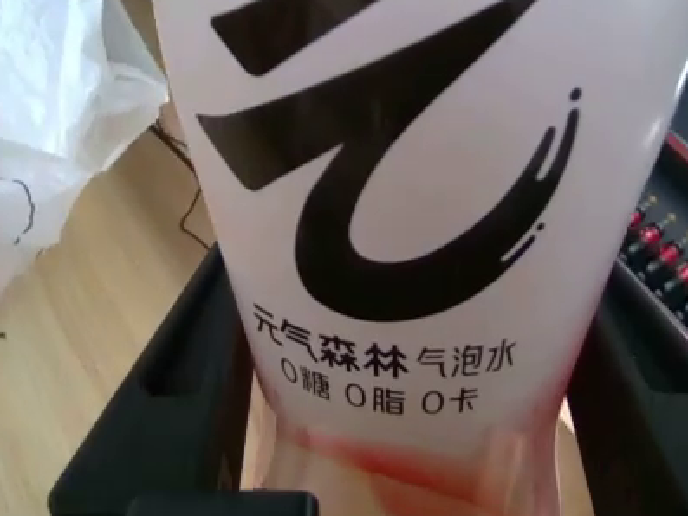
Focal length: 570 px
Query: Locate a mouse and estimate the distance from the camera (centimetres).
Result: I don't see any mouse in this image.
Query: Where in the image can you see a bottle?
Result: (416, 144)
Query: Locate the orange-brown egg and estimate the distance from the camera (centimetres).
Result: I don't see any orange-brown egg in this image.
